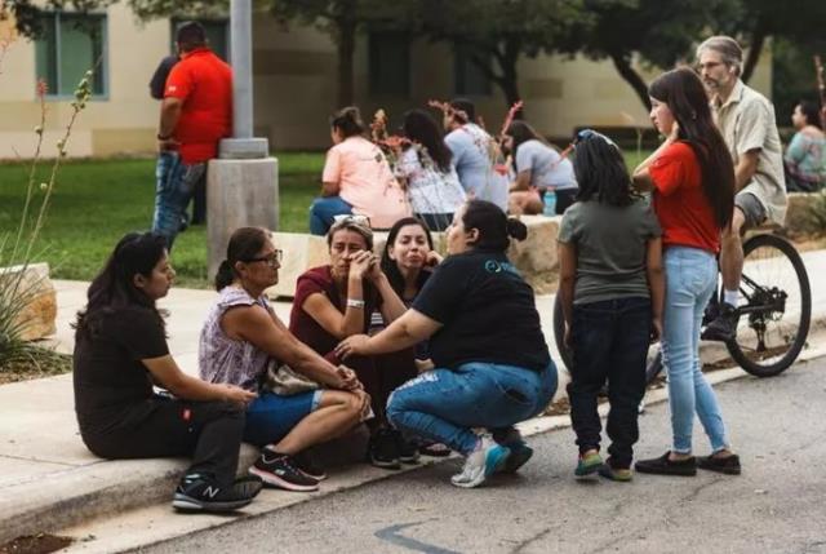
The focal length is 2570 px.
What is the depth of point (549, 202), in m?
22.888
